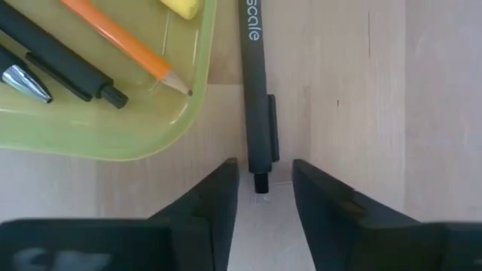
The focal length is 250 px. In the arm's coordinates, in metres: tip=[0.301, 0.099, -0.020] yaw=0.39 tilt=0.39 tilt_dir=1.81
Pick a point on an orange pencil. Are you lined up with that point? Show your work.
Orange pencil: pixel (116, 34)
Going straight down, the gripper lands at: (264, 177)
Error right in the picture ≈ -0.059 m
Error up in the picture ≈ 0.057 m
Picture right, in the arm's axes = (cos(yaw), sin(yaw)) = (cos(0.39), sin(0.39)) = (0.925, 0.380)
Picture up, in the arm's axes = (-sin(yaw), cos(yaw)) = (-0.380, 0.925)
Move = error right · picture right + error up · picture up = -0.059 · (0.925, 0.380) + 0.057 · (-0.380, 0.925) = (-0.076, 0.030) m
New position = tip + move = (0.301, 0.099) + (-0.076, 0.030) = (0.225, 0.129) m
Distance to move = √((-0.076)² + 0.030²) = 0.082 m
Lined up (within 0.02 m)? 0.082 ≥ 0.02, so no
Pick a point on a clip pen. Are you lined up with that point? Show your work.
Clip pen: pixel (50, 56)
Going straight down, the gripper lands at: (264, 177)
Error right in the picture ≈ -0.082 m
Error up in the picture ≈ 0.047 m
Picture right, in the arm's axes = (cos(yaw), sin(yaw)) = (cos(0.39), sin(0.39)) = (0.925, 0.380)
Picture up, in the arm's axes = (-sin(yaw), cos(yaw)) = (-0.380, 0.925)
Move = error right · picture right + error up · picture up = -0.082 · (0.925, 0.380) + 0.047 · (-0.380, 0.925) = (-0.094, 0.012) m
New position = tip + move = (0.301, 0.099) + (-0.094, 0.012) = (0.207, 0.111) m
Distance to move = √((-0.094)² + 0.012²) = 0.095 m
Lined up (within 0.02 m)? 0.095 ≥ 0.02, so no
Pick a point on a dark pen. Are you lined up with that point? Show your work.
Dark pen: pixel (19, 77)
Going straight down, the gripper lands at: (264, 177)
Error right in the picture ≈ -0.092 m
Error up in the picture ≈ 0.039 m
Picture right, in the arm's axes = (cos(yaw), sin(yaw)) = (cos(0.39), sin(0.39)) = (0.925, 0.380)
Picture up, in the arm's axes = (-sin(yaw), cos(yaw)) = (-0.380, 0.925)
Move = error right · picture right + error up · picture up = -0.092 · (0.925, 0.380) + 0.039 · (-0.380, 0.925) = (-0.100, 0.001) m
New position = tip + move = (0.301, 0.099) + (-0.100, 0.001) = (0.201, 0.100) m
Distance to move = √((-0.100)² + 0.001²) = 0.100 m
Lined up (within 0.02 m)? 0.100 ≥ 0.02, so no
